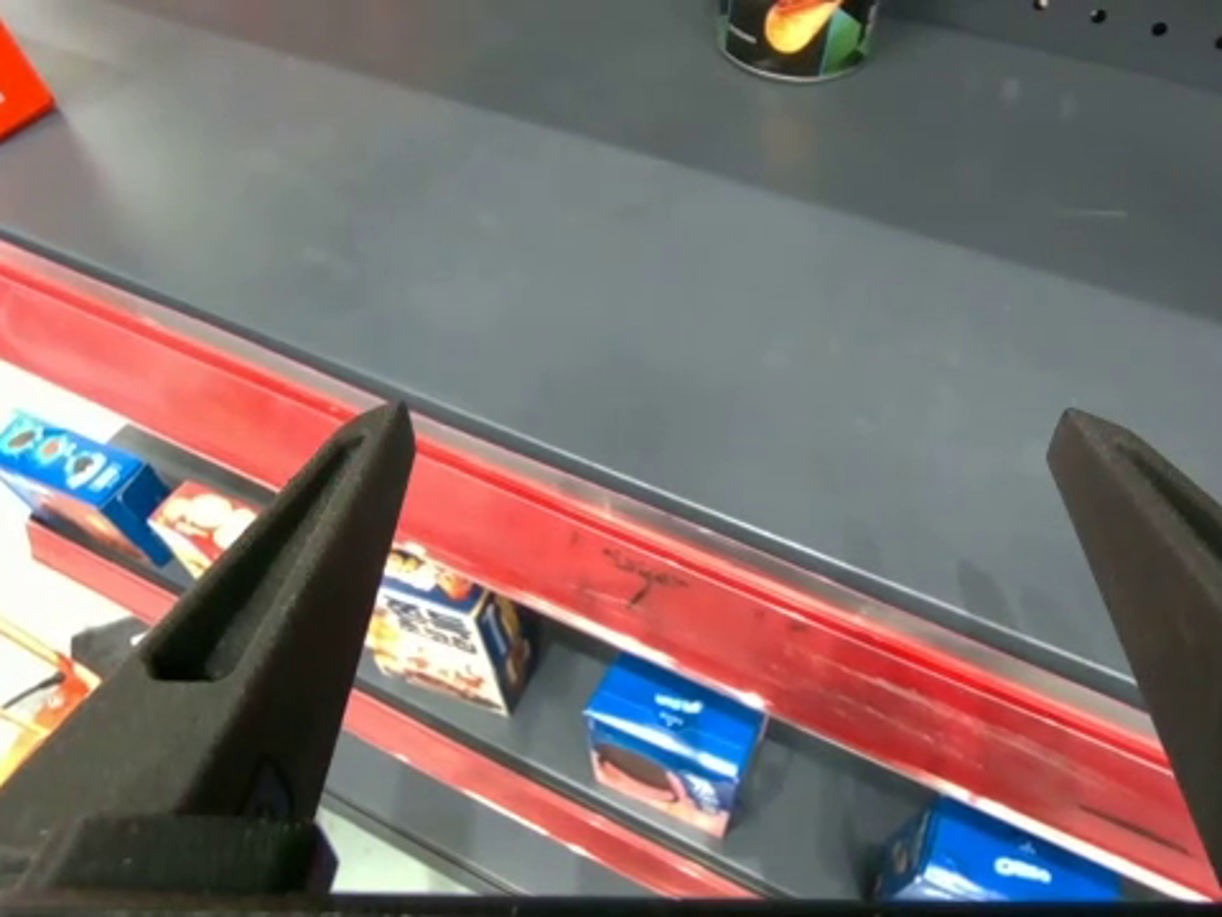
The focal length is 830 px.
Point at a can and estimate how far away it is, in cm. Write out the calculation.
Location: (798, 39)
Edge pixels: (721, 40), (869, 40)
Span in the image = 869 − 721 = 148 px
Real span ≈ 7.0 cm
Distance from the camera = focal length × real span ÷ span in the image = 830 × 7.0 ÷ 148 = 39.3 cm
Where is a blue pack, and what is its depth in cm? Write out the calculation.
Location: (673, 729)
Edge pixels: (589, 708), (743, 776)
Span in the image = √((743 − 589)² + (776 − 708)²) = 168 px
Real span ≈ 9.2 cm
Distance from the camera = focal length × real span ÷ span in the image = 830 × 9.2 ÷ 168 = 45.5 cm
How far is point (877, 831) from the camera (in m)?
0.529
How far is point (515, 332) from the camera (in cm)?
29.3
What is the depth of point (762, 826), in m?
0.531
